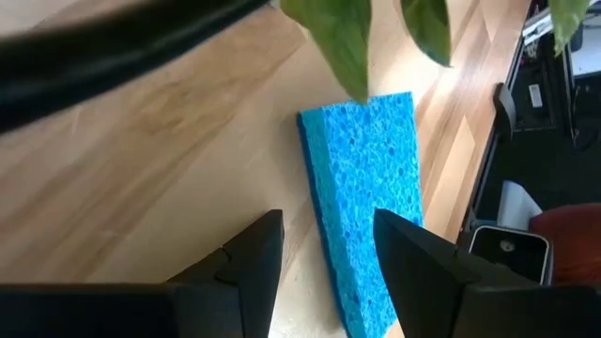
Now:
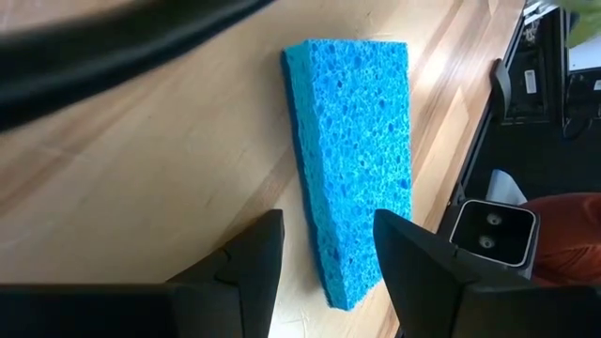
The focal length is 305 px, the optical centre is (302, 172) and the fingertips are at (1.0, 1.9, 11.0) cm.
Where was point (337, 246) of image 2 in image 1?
[356, 289]
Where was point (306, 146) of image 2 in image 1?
[323, 198]
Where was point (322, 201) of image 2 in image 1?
[340, 248]
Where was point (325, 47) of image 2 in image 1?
[337, 110]
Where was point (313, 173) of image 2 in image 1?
[330, 222]
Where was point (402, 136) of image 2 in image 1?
[412, 178]
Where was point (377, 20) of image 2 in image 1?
[383, 73]
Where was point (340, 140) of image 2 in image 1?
[354, 191]
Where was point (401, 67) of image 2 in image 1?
[407, 114]
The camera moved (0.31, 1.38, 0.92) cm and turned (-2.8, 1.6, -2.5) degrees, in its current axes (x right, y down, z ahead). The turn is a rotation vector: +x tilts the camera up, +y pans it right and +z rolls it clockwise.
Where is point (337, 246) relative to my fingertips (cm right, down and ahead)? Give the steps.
Same point in image 1: (356, 289)
Lens distortion: small
With the camera's turn undone = (356, 289) rotated by (2.8, -1.6, 2.5) degrees = (342, 274)
Disparity in y = 274 − 246 = 28 px
Pixels from centre = 274 − 172 = 102 px
Depth = (focal length × move down − pixels from centre × move ahead) / disparity = (305 × 1.38 − 102 × 0.92) / 28 = (420.9 − 93.84) / 28 = 327.06 / 28 = 11.7 cm
Right of the camera = (x − centre x) × depth / focal length = (337 − 302) × 11.7 / 305 = 1.3 cm
Down from the camera = (y − centre y) × depth / focal length = (246 − 172) × 11.7 / 305 = 2.8 cm
From the fingertips = (right, down, depth) − fingertips = (1.3, 2.8, 11.7) − (1.0, 1.9, 11.0) = (0.3, 0.9, 0.7) cm
Is that point where the fingertips would close? maybe
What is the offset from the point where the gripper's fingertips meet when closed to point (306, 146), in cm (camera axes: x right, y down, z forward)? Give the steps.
Same point in image 1: (323, 198)
Lens distortion: small
With the camera's turn undone = (323, 198) rotated by (2.8, -1.6, 2.5) degrees = (314, 184)
Disparity in y = 184 − 146 = 38 px
Pixels from centre = 184 − 172 = 12 px
Depth = (focal length × move down − pixels from centre × move ahead) / disparity = (305 × 1.38 − 12 × 0.92) / 38 = (420.9 − 11.04) / 38 = 409.86 / 38 = 10.8 cm
Right of the camera = (x − centre x) × depth / focal length = (306 − 302) × 10.8 / 305 = 0.1 cm
Down from the camera = (y − centre y) × depth / focal length = (146 − 172) × 10.8 / 305 = -0.9 cm
From the fingertips = (right, down, depth) − fingertips = (0.1, -0.9, 10.8) − (1.0, 1.9, 11.0) = (-0.9, -2.8, -0.2) cm
Is that point where the fingertips would close? no
